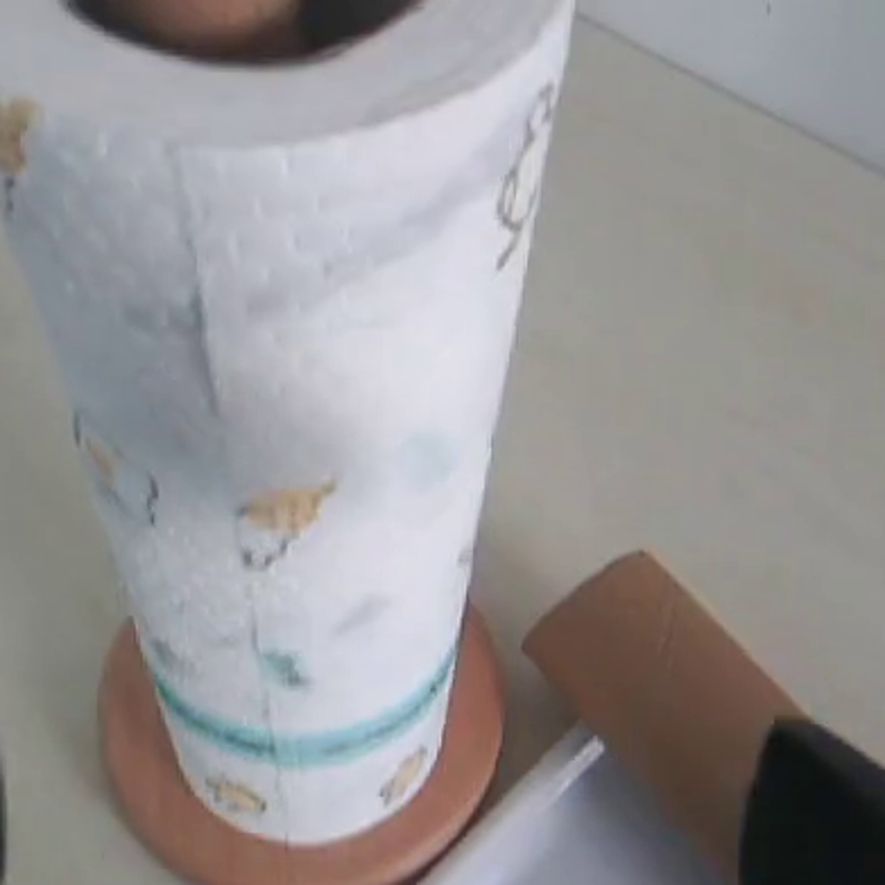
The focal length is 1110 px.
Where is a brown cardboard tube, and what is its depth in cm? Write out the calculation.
Pixel: (643, 662)
Endpoints: (626, 764), (747, 656)
Apparent size = √((747 − 626)² + (764 − 656)²) = 162 px
True size ≈ 4.6 cm
Distance = focal length × true size / apparent size = 1110 × 4.6 / 162 = 31.5 cm
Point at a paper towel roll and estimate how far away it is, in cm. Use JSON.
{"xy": [270, 259], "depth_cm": 12.8}
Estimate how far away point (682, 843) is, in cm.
34.5
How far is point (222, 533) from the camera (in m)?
0.179
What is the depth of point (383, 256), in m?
0.132
